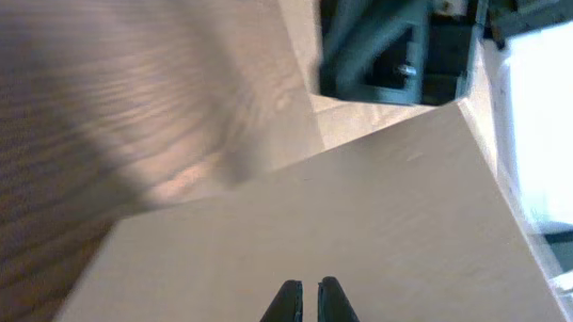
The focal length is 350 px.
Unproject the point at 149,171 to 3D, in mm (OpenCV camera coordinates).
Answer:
(-115, 9, 300)

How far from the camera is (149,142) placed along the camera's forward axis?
30.9cm

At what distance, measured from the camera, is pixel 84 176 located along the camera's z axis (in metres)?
0.24

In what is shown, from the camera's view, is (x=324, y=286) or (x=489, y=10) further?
(x=489, y=10)

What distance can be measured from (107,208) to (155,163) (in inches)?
2.66

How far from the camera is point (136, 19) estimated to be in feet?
1.09

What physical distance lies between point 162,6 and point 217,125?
138 millimetres

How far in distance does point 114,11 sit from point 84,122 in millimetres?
116

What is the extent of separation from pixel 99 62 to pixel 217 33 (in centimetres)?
24.0

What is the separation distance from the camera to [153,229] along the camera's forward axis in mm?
201

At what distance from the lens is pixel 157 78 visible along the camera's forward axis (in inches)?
13.44

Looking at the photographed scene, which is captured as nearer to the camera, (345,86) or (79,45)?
(345,86)

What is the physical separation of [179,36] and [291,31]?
50.4 cm

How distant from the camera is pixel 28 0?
236 millimetres

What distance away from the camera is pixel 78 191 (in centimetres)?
23.3

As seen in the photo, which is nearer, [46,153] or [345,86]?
[345,86]

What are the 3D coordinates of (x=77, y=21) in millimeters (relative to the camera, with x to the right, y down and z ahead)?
(-154, -103, 269)

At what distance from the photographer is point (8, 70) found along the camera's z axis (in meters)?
0.21

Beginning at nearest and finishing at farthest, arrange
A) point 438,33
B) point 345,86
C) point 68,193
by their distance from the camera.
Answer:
point 345,86 → point 438,33 → point 68,193

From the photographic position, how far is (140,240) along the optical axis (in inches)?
7.86

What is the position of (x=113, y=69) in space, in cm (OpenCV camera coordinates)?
(-13.9, -7.3, 29.0)

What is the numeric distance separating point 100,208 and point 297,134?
52.8 centimetres

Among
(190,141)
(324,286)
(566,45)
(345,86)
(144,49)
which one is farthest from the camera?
(190,141)
